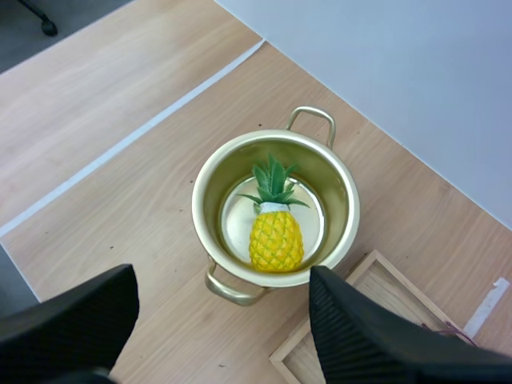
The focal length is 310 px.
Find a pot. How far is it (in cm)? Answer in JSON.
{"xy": [222, 215], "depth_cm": 36.5}
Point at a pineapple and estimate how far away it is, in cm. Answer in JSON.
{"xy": [276, 248], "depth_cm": 30.2}
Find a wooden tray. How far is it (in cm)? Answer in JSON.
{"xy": [374, 278], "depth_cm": 34.0}
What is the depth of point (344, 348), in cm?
7.9
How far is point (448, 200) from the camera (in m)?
0.39
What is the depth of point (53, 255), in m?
0.35
